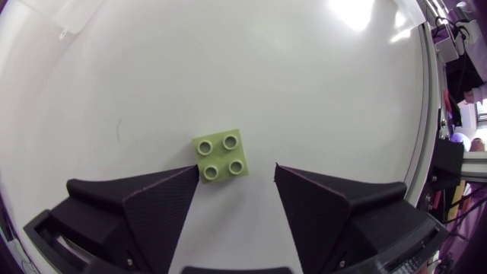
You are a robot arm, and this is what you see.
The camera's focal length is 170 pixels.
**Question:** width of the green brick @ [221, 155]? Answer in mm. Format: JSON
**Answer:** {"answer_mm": 32}

